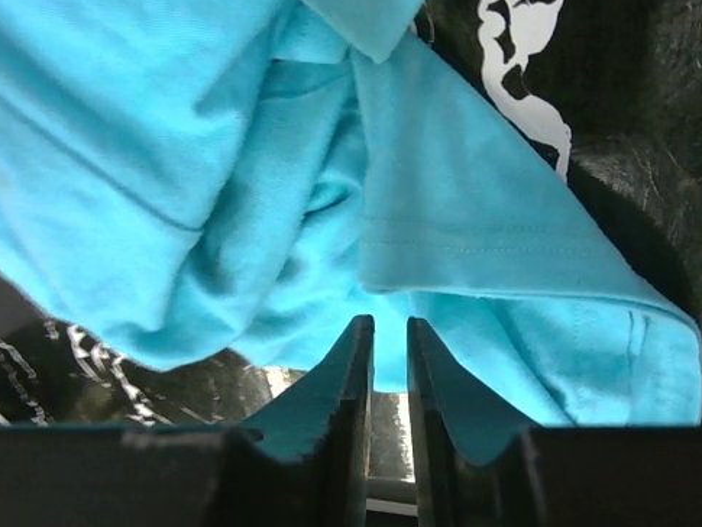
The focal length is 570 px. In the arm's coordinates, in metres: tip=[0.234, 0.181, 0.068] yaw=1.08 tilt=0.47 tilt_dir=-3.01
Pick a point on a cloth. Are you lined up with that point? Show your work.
Cloth: pixel (197, 136)
Spot straight below the gripper: (437, 233)
Error right in the picture ≈ -0.055 m
Error up in the picture ≈ 0.044 m
Picture right, in the arm's axes = (cos(yaw), sin(yaw)) = (cos(1.08), sin(1.08)) = (0.471, 0.882)
Picture up, in the arm's axes = (-sin(yaw), cos(yaw)) = (-0.882, 0.471)
Move = error right · picture right + error up · picture up = -0.055 · (0.471, 0.882) + 0.044 · (-0.882, 0.471) = (-0.065, -0.028) m
New position = tip + move = (0.234, 0.181) + (-0.065, -0.028) = (0.169, 0.153) m
Length of the move = √((-0.065)² + (-0.028)²) = 0.071 m
Lined up (within 0.02 m)? 0.071 ≥ 0.02, so no
